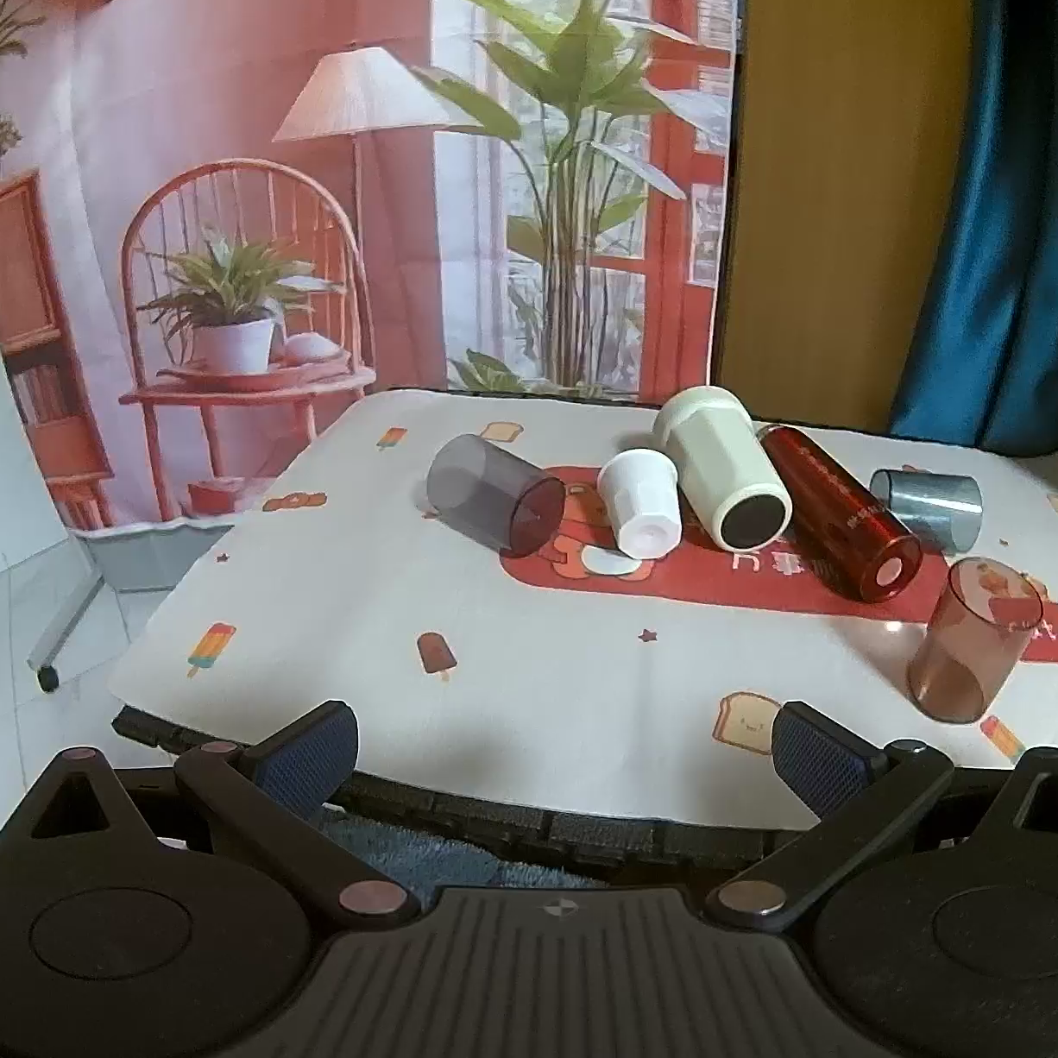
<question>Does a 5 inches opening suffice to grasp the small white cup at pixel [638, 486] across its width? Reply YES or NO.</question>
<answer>YES</answer>
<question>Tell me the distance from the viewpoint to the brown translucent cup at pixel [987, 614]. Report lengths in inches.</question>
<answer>12.1 inches</answer>
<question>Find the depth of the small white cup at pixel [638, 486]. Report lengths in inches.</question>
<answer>18.5 inches</answer>
